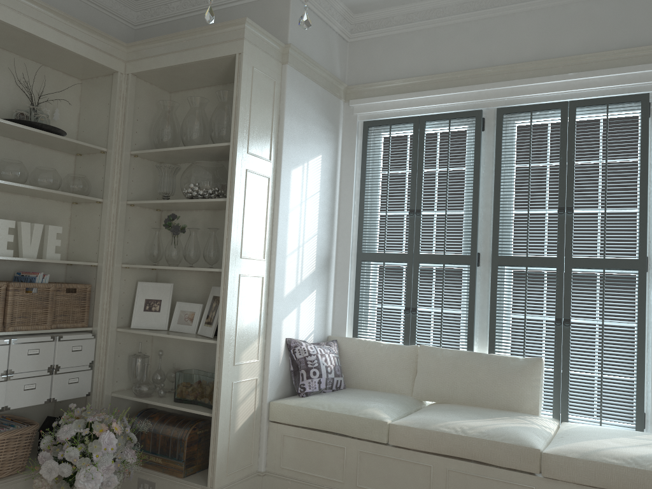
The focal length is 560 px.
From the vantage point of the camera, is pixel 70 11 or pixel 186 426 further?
pixel 70 11

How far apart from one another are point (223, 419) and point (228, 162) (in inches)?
63.5

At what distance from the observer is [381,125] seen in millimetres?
4063

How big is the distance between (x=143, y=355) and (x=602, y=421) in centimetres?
284

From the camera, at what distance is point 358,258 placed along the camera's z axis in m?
4.06

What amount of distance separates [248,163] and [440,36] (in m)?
1.72

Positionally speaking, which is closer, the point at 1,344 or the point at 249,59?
the point at 1,344

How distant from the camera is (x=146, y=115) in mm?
3813

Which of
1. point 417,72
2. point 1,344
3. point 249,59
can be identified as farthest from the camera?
point 417,72

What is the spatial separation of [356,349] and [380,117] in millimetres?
1673

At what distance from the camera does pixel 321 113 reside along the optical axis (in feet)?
12.9

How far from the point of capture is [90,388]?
11.4 ft

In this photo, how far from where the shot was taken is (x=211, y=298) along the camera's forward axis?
348 cm

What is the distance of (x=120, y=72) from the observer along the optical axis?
12.0 feet

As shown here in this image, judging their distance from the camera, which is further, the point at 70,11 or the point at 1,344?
the point at 70,11

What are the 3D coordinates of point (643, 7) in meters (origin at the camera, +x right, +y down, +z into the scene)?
(1.87, -1.40, 3.33)

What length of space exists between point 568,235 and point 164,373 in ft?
8.82

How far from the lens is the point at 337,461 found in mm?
3190

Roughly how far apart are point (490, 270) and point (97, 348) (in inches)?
100

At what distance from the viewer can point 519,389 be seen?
332 cm

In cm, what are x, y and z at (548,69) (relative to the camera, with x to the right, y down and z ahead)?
(140, -110, 355)

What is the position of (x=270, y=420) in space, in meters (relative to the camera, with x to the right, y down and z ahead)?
(-0.33, 1.06, 3.41)

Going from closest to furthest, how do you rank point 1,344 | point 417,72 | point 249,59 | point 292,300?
1. point 1,344
2. point 249,59
3. point 292,300
4. point 417,72
